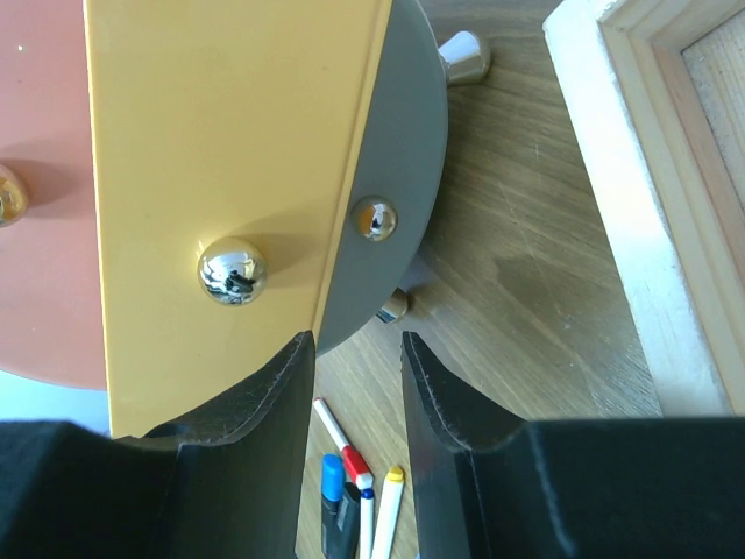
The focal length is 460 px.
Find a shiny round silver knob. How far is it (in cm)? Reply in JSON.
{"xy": [14, 200], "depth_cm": 15.2}
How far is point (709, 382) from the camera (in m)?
0.106
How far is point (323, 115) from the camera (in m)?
0.136
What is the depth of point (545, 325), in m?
0.211
